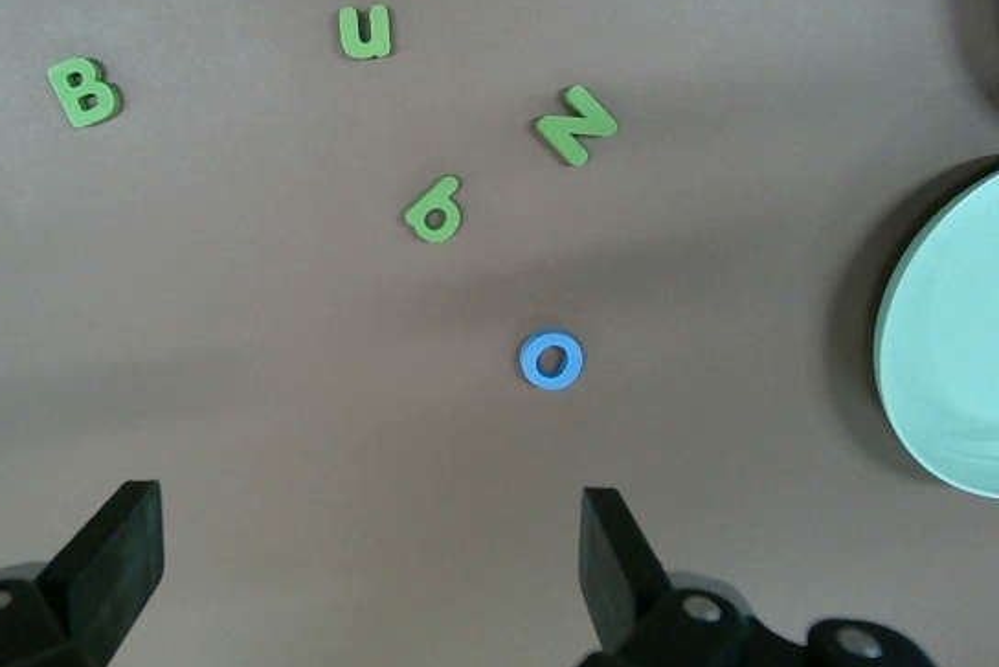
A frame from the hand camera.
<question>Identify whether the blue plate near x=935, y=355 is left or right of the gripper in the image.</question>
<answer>right</answer>
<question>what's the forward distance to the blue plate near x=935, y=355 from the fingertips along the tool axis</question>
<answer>roughly 22.9 centimeters</answer>
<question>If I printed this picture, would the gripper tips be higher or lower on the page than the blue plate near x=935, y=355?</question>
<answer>lower</answer>
